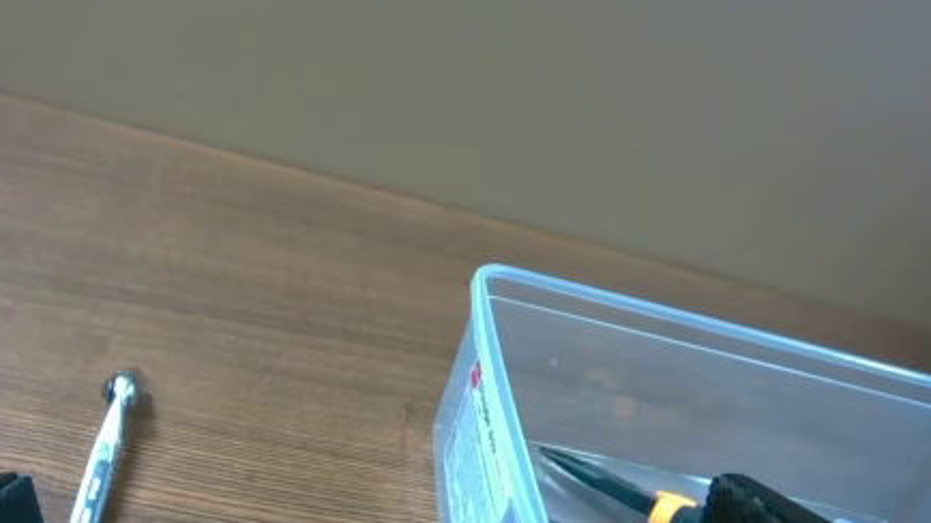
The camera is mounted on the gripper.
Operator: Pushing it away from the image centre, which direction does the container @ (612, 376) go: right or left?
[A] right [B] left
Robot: [A] right
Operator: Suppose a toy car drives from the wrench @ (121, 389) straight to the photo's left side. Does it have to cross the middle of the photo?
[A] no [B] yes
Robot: [A] no
